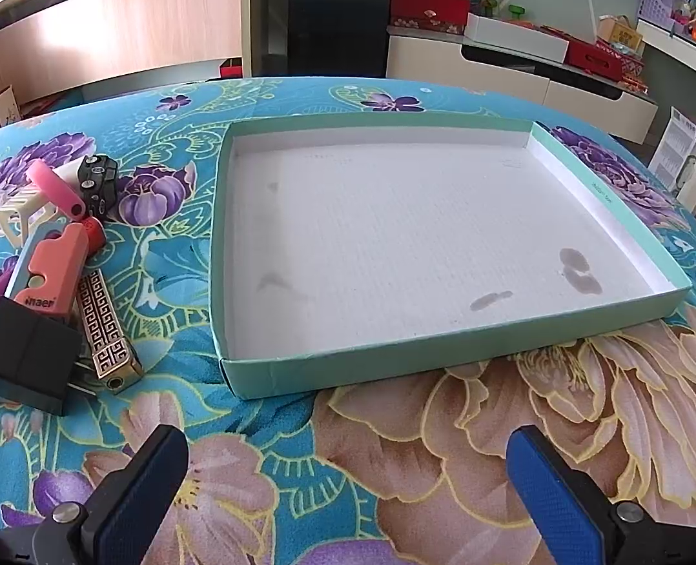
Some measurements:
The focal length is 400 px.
(1) Depth estimate for the spot at pixel (78,348), please.
Solution: about 15.4 cm
(2) Depth estimate for the spot at pixel (556,71), please.
Solution: about 125.6 cm
(3) Depth estimate for the shallow green tray seen at (408,364), please.
Solution: about 16.9 cm
